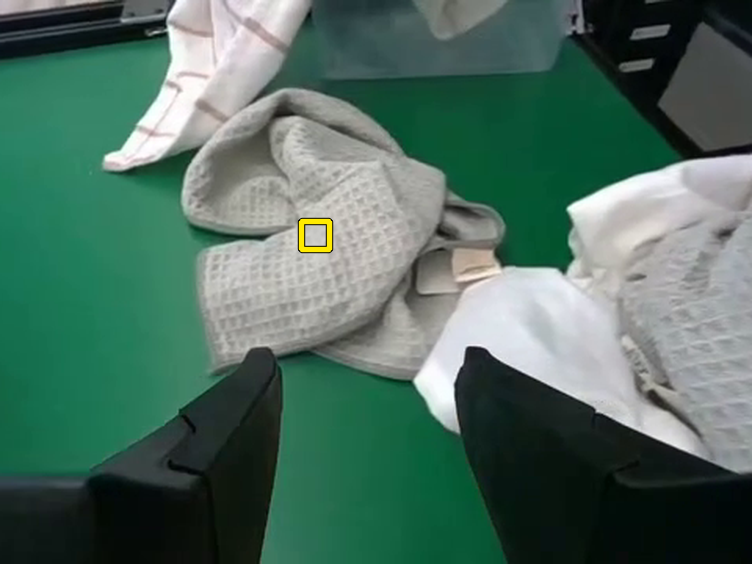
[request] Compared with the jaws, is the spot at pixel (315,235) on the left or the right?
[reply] Left
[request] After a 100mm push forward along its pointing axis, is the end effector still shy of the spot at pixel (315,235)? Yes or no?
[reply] Yes
